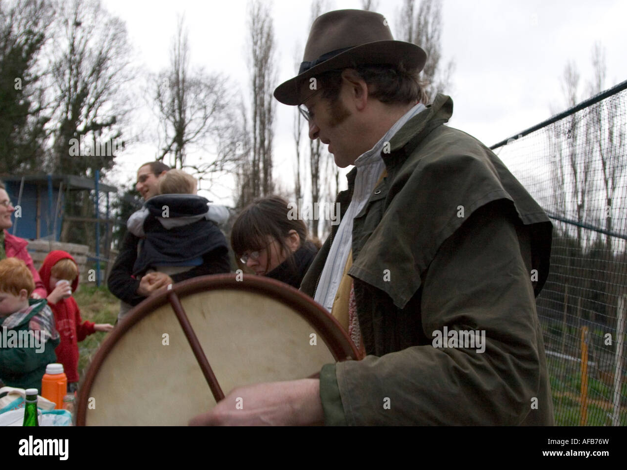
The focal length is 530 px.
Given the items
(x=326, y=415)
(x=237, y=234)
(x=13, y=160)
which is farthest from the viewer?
(x=13, y=160)

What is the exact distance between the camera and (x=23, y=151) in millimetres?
19145

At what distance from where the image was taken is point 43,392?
2.36 m

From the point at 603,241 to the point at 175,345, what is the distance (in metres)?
3.09

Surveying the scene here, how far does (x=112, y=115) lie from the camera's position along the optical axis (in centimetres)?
2203

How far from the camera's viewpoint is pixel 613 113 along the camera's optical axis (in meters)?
3.00

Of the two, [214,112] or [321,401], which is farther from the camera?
[214,112]

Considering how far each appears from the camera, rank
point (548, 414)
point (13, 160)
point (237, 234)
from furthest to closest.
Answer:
point (13, 160)
point (237, 234)
point (548, 414)

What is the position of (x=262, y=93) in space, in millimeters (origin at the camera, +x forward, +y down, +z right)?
(19548, -5252, -1876)

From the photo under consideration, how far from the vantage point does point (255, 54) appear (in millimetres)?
19735

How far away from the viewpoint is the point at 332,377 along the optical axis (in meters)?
0.96

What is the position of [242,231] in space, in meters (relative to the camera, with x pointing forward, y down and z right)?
(2.97, -0.02, -0.40)

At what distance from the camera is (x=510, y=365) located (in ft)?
3.04

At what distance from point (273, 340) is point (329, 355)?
0.12 metres

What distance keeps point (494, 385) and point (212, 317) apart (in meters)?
0.56

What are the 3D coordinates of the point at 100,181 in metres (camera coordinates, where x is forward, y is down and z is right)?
(19.14, -1.93, -7.72)

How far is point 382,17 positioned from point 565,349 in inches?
138

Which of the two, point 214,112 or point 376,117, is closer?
point 376,117

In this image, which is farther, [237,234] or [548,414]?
[237,234]

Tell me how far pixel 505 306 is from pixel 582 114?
9.62 feet

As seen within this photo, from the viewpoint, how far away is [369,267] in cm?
110

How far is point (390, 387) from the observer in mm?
926
